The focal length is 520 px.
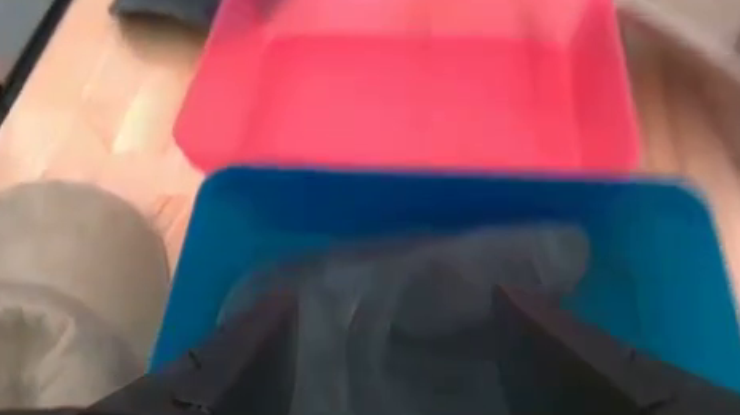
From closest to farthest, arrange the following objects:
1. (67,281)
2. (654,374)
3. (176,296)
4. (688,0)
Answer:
(654,374) < (176,296) < (67,281) < (688,0)

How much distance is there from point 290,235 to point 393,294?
3.67 inches

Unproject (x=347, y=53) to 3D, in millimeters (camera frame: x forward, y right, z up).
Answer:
(404, -18, 120)

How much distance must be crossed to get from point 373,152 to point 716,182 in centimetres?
21.8

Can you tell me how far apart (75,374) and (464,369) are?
188 millimetres

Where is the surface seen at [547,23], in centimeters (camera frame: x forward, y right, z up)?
(38.4, 12.9, 13.5)

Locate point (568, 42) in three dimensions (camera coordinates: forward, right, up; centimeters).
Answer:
(38.6, 14.5, 12.1)

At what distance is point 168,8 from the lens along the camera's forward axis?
15.99 inches

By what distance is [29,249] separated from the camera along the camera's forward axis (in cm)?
28.7

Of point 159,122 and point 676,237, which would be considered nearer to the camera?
point 676,237

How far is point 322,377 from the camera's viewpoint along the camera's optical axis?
0.24 meters

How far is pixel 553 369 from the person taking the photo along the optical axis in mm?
81

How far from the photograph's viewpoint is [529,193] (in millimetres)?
267

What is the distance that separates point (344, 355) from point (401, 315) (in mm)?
34

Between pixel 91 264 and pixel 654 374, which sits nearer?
pixel 654 374

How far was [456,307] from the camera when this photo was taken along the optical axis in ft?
0.82

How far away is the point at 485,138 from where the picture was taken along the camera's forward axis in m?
0.36

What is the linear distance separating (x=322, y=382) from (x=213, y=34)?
22.3cm

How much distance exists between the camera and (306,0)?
0.40 m

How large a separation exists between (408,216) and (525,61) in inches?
6.90

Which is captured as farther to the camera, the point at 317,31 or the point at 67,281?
the point at 317,31

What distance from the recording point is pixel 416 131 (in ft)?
1.20

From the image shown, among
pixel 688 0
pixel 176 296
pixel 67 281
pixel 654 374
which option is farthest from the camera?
pixel 688 0
